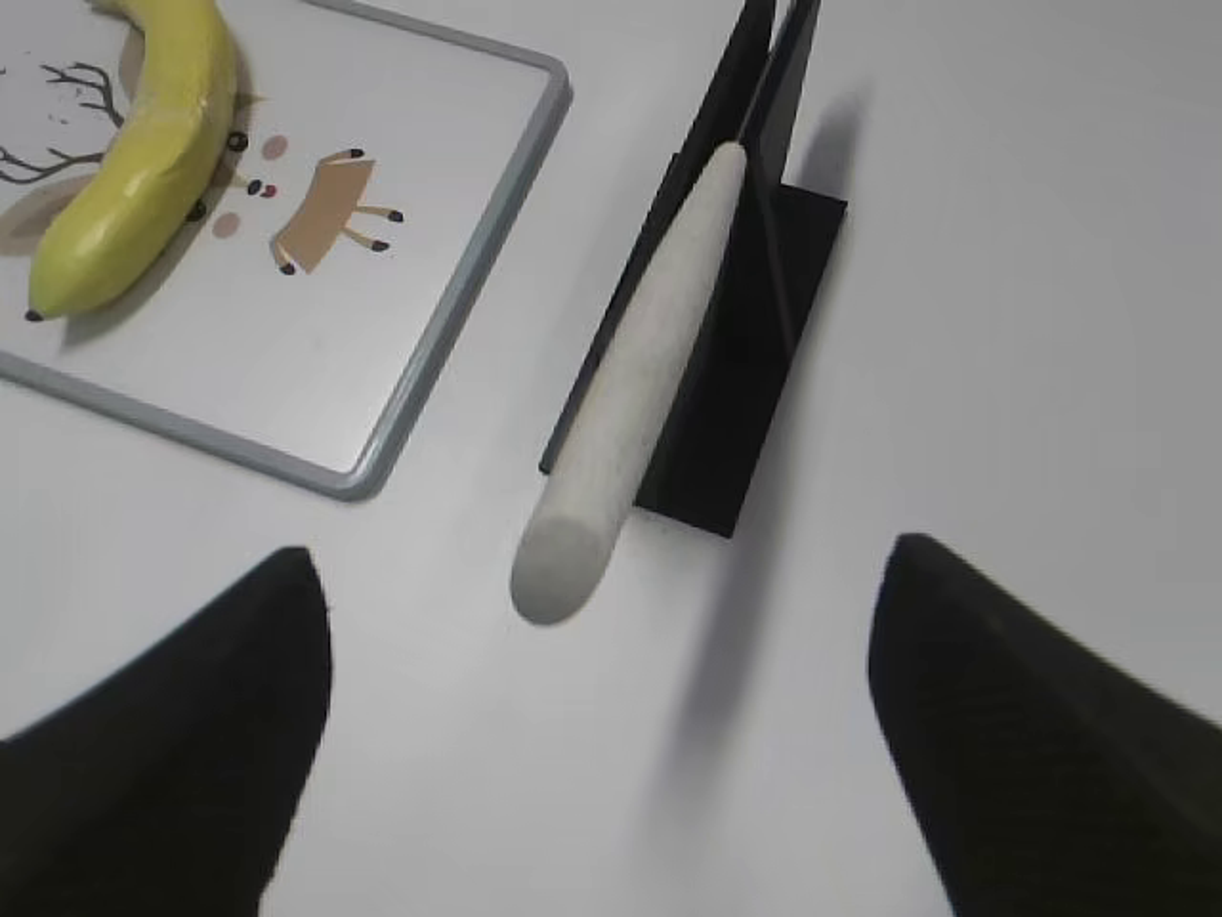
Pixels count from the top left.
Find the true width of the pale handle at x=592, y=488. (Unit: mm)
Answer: about 18 mm
